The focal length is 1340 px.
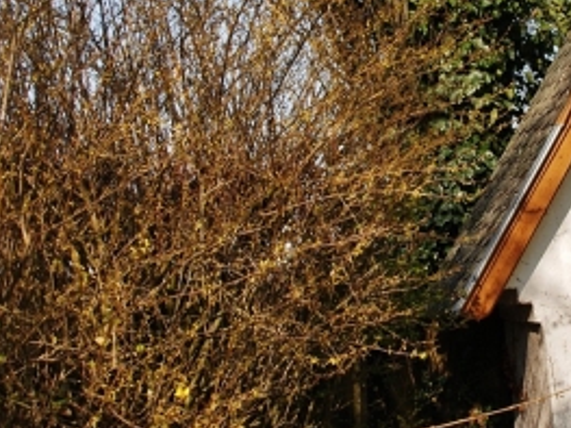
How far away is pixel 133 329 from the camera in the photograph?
22.0ft

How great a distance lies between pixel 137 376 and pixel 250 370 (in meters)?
0.63

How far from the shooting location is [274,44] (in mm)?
7324

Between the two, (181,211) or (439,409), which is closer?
(181,211)

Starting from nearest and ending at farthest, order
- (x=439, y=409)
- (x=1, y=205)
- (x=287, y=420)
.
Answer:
(x=1, y=205)
(x=287, y=420)
(x=439, y=409)

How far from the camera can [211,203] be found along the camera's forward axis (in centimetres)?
688

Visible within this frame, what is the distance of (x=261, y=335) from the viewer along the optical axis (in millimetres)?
6911

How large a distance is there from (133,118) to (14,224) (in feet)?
2.60

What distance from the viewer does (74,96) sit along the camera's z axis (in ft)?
22.6

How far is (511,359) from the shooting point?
10.3m

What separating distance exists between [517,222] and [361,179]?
1900 mm

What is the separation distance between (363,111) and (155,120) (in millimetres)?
1242

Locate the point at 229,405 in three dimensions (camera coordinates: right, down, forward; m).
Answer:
(-0.26, 0.90, 6.52)

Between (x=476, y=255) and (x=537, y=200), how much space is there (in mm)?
679

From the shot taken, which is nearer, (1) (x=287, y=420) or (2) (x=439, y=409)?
(1) (x=287, y=420)

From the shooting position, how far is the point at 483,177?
36.9 feet

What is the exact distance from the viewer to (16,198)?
646cm

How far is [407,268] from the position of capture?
8078 millimetres

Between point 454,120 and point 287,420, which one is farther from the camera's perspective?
point 454,120

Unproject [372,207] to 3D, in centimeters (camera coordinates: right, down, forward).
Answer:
(48, -3, 740)

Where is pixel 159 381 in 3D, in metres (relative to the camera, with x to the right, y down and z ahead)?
(-0.58, 0.78, 6.44)

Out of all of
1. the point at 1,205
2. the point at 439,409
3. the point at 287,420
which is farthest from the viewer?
the point at 439,409

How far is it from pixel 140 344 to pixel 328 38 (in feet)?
7.57
